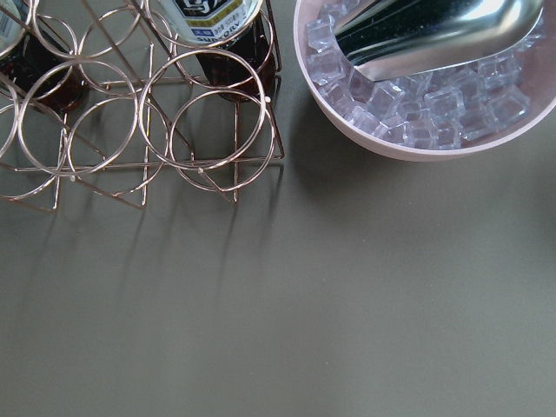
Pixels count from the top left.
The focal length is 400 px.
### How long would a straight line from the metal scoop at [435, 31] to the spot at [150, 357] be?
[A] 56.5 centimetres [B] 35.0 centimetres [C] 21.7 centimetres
[B] 35.0 centimetres

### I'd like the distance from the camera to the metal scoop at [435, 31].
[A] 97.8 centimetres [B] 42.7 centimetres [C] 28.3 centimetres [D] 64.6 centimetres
[C] 28.3 centimetres

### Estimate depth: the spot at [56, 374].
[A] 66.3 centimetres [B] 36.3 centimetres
[B] 36.3 centimetres

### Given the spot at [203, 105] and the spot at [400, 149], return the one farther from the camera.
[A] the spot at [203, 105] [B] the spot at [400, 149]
[A] the spot at [203, 105]

